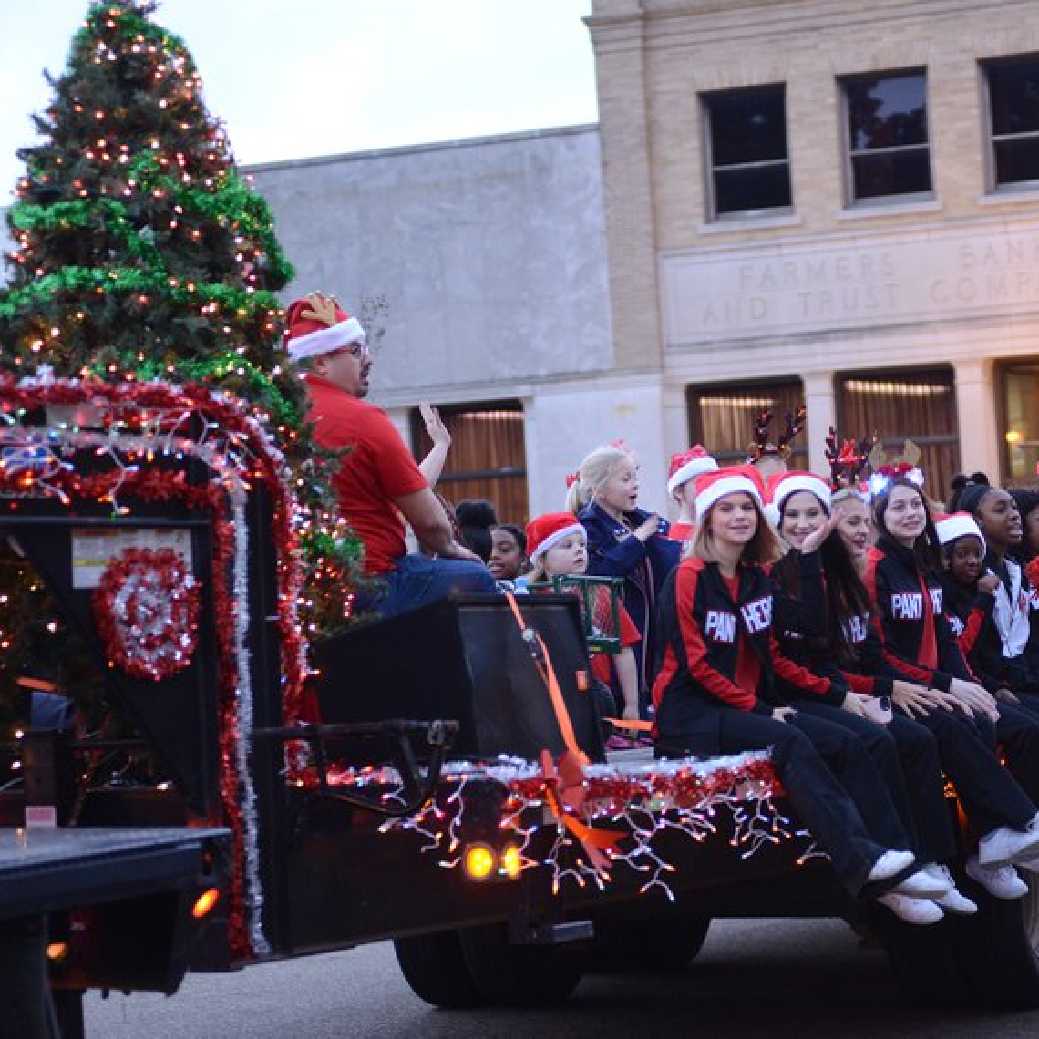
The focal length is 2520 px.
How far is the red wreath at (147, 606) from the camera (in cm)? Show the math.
Endpoints: (147, 547), (147, 680)
Real size ≈ 32.6 cm
Size in pixels = 680 - 547 = 133 px
Distance from the camera = focal length · real size / size in pixels = 2520 · 32.6 / 133 = 617.7 cm
